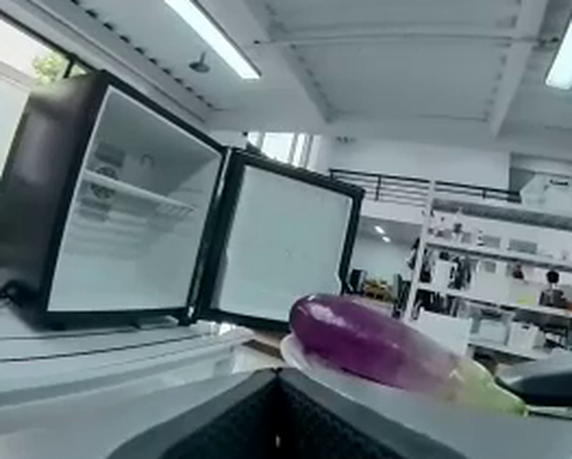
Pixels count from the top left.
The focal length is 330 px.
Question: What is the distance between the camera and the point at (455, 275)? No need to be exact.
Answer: 3.0 metres

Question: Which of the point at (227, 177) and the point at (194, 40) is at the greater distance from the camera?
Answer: The point at (194, 40)

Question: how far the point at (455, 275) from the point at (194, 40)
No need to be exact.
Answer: 3.5 metres

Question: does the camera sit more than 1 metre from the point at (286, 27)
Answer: Yes

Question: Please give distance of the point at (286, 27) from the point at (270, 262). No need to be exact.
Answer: 2.5 metres

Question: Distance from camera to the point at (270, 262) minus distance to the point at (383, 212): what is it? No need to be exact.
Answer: -3.5 metres

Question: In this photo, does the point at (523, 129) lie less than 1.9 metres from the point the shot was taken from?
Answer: No

